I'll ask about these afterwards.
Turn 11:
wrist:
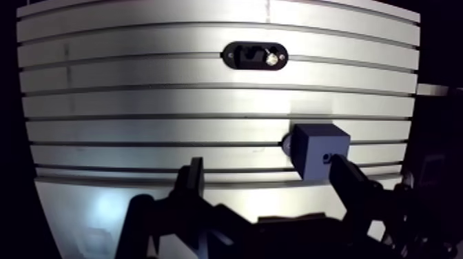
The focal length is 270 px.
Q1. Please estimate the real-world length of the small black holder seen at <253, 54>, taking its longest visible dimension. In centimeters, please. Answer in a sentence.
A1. That's around 10.8 centimetres.

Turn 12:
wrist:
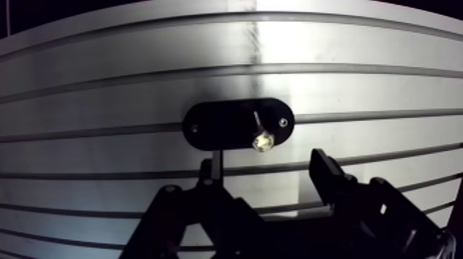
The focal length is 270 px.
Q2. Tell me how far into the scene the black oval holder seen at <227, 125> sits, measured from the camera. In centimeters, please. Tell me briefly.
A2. Approximately 24.2 centimetres.

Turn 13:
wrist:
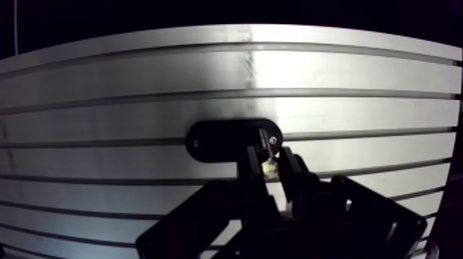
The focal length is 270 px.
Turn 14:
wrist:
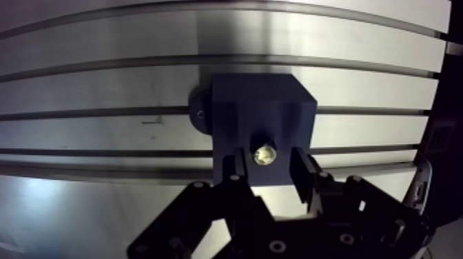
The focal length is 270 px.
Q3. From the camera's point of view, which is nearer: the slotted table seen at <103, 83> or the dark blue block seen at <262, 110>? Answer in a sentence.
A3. The dark blue block is nearer.

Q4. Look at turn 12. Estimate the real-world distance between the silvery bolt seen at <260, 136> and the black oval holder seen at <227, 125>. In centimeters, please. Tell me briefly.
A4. About 5.0 centimetres apart.

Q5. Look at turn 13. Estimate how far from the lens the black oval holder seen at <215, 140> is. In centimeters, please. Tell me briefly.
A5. Roughly 28.0 centimetres.

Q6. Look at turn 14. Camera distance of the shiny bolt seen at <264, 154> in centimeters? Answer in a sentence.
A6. I'd say 18.0 centimetres.

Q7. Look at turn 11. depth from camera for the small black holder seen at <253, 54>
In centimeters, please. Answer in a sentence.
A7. I'd estimate 39.1 centimetres.

